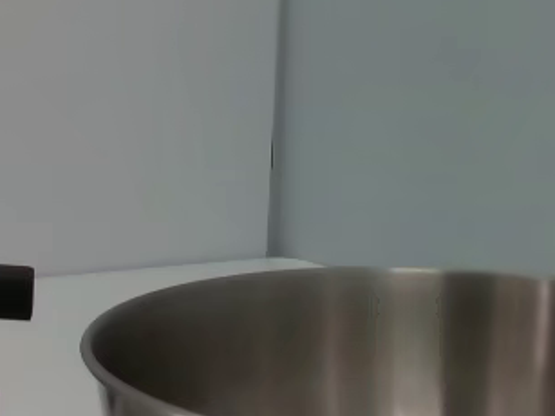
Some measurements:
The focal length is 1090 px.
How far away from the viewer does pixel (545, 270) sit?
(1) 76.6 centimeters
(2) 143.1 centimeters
(1)

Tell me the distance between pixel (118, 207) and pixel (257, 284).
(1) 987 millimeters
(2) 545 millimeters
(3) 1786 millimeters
(2)

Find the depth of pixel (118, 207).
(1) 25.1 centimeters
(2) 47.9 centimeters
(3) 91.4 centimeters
(3)

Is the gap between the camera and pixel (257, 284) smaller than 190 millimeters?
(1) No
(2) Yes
(1)

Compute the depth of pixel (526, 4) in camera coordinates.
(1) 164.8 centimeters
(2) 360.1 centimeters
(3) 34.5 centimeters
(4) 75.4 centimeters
(4)

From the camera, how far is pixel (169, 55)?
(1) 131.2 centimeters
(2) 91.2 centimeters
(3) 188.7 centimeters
(2)

